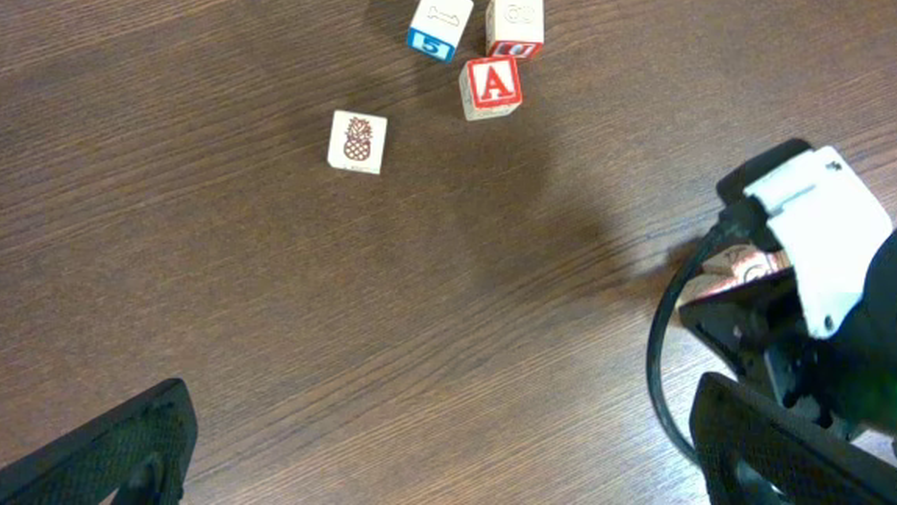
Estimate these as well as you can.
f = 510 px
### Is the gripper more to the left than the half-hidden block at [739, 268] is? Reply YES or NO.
YES

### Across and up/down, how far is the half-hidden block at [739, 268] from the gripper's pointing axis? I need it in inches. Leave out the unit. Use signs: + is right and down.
[7.3, 3.7]

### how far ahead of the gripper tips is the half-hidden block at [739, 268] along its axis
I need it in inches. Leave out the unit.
8.0

